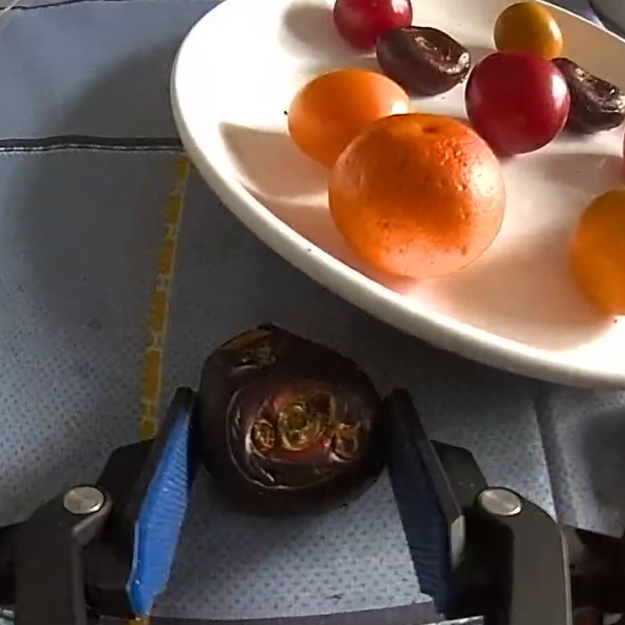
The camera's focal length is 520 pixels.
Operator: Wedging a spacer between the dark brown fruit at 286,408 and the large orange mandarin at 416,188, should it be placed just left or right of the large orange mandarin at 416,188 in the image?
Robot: left
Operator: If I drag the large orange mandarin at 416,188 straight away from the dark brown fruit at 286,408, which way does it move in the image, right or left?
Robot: right
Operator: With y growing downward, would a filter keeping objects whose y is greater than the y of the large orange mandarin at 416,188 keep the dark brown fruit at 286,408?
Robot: yes
